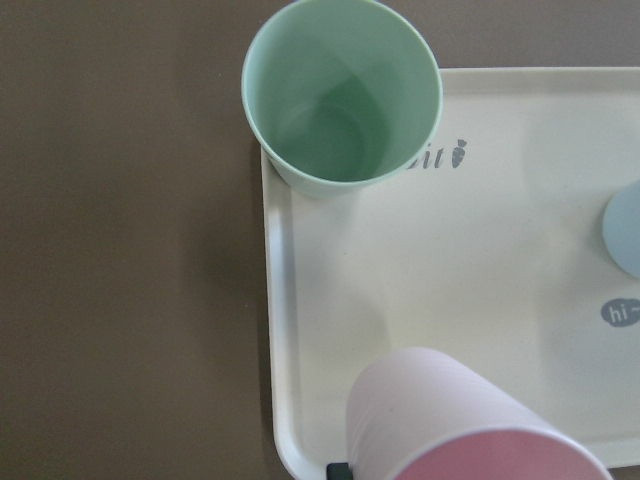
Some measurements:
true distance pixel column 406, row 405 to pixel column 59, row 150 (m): 0.22
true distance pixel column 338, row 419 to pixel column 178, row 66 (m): 0.21
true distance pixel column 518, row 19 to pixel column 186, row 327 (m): 0.26
